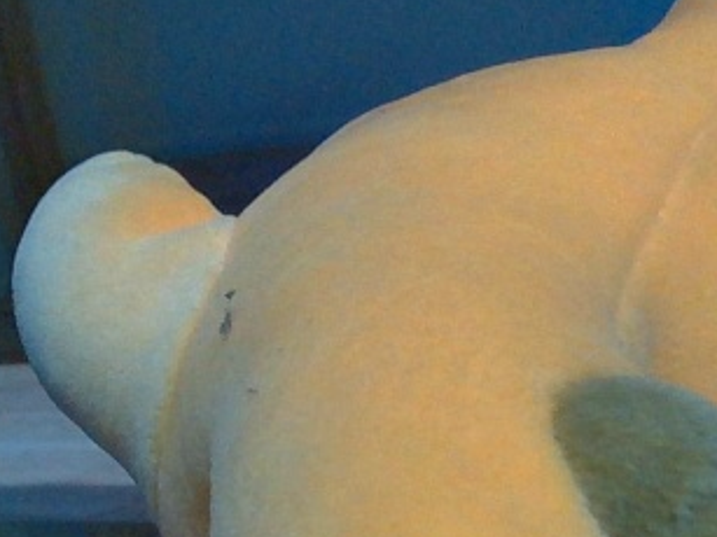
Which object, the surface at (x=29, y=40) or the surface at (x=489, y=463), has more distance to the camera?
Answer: surface at (x=29, y=40)
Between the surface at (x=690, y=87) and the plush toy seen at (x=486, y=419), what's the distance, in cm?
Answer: 8.9
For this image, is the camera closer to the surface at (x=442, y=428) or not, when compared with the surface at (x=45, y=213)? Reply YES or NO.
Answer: YES
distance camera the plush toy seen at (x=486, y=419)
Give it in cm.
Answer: 6.8
